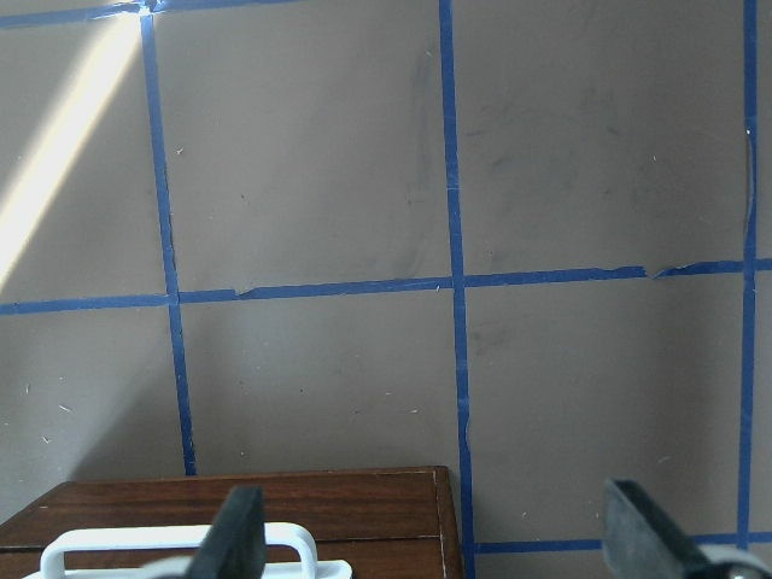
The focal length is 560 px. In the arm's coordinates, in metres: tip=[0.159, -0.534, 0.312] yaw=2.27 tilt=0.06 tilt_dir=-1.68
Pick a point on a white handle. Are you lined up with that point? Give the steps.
White handle: pixel (293, 536)
Spot straight below the gripper: (421, 336)
Gap right in the picture ≈ -0.077 m
Gap up in the picture ≈ -0.092 m
Picture right, in the arm's axes = (cos(yaw), sin(yaw)) = (cos(2.27), sin(2.27)) = (-0.644, 0.765)
Picture up, in the arm's axes = (-sin(yaw), cos(yaw)) = (-0.765, -0.644)
Move = gap right × picture right + gap up × picture up = -0.077 × (-0.644, 0.765) + (-0.092) × (-0.765, -0.644) = (0.120, 0.000) m
New position = tip + move = (0.159, -0.534) + (0.120, 0.000) = (0.279, -0.534) m
Length of the move = √(0.120² + 0.000²) = 0.120 m
Lined up (within 0.02 m)? 0.120 ≥ 0.02, so no
